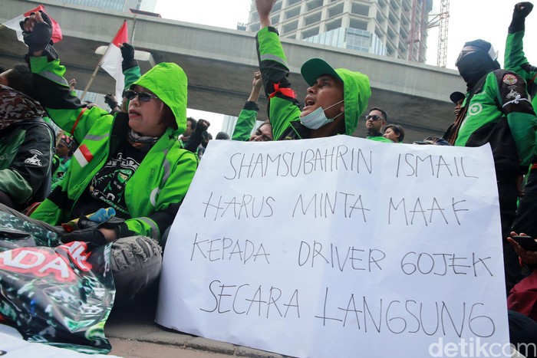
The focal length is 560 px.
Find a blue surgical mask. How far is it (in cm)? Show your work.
Location: (317, 118)
Edges: (302, 123), (342, 101)
Apparent span = √((342 − 302)² + (123 − 101)²) = 46 px
Real span ≈ 19.5 cm
Distance = focal length × real span / apparent span = 560 × 19.5 / 46 = 237.4 cm
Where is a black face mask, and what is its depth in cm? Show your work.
Location: (475, 67)
Edges: (461, 75), (489, 57)
Apparent span = √((489 − 461)² + (75 − 57)²) = 33 px
Real span ≈ 16.2 cm
Distance = focal length × real span / apparent span = 560 × 16.2 / 33 = 274.9 cm
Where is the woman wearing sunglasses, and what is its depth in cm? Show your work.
Location: (117, 162)
Edges: (46, 14), (149, 284)
Apparent span = √((149 − 46)² + (284 − 14)²) = 289 px
Real span ≈ 116.9 cm
Distance = focal length × real span / apparent span = 560 × 116.9 / 289 = 226.5 cm
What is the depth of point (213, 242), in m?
1.853
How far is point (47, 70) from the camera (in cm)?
247.9
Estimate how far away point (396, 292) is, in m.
1.650
